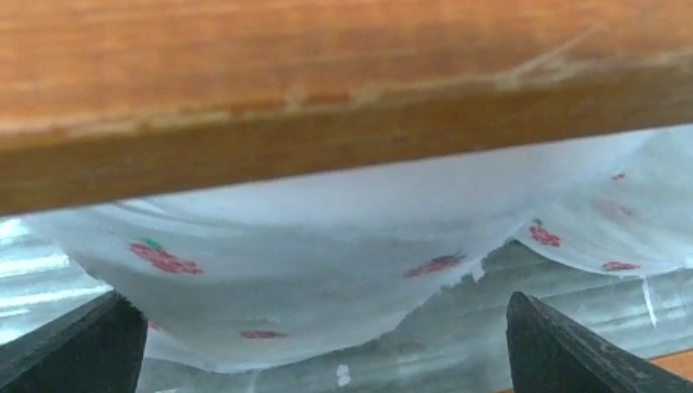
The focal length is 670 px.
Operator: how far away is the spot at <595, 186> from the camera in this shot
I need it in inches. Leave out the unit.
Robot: 5.7
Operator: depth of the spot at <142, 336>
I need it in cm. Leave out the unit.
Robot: 14.7
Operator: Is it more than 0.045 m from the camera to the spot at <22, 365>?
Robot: Yes
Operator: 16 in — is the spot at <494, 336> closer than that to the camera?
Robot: Yes
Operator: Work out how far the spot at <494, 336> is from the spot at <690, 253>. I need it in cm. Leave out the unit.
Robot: 6.2
